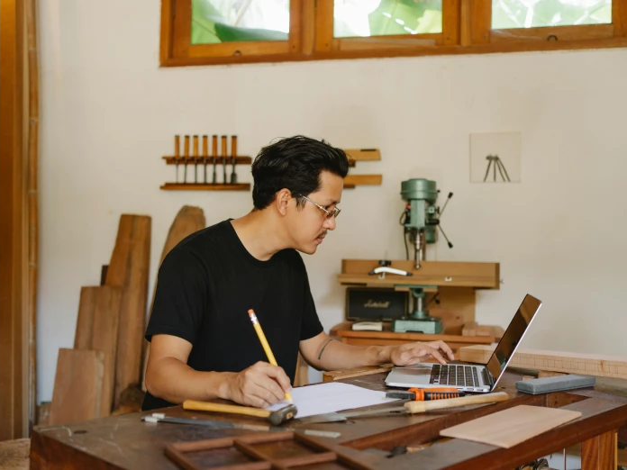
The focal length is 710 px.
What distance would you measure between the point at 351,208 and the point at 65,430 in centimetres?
290

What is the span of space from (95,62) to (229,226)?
2759mm

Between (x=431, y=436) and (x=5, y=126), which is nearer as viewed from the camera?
(x=431, y=436)

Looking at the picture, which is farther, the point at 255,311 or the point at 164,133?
the point at 164,133

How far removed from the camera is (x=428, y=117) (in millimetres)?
4011

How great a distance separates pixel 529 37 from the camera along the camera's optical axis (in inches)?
156

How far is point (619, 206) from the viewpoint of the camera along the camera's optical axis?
12.3 ft

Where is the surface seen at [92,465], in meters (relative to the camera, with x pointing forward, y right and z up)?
(1.16, -0.36, -0.38)

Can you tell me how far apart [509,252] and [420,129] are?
33.3 inches

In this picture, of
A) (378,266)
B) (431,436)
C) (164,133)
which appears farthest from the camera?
(164,133)

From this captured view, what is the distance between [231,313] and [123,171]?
2.63 metres

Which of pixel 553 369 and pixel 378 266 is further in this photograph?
pixel 378 266

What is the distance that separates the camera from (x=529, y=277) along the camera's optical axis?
383cm

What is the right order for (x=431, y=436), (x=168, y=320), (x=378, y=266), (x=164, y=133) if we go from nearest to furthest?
(x=431, y=436), (x=168, y=320), (x=378, y=266), (x=164, y=133)

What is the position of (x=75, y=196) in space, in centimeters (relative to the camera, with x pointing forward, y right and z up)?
(446, -150, 24)

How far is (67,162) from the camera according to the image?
447 cm

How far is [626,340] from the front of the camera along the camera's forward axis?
3.69m

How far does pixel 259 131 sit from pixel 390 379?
8.67 ft

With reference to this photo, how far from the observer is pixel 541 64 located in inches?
153

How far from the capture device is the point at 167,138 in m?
4.36

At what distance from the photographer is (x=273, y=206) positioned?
2.14 meters

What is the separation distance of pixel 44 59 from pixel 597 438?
4.00 m

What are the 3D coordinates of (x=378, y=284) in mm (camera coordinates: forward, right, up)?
(3508, 322, -242)
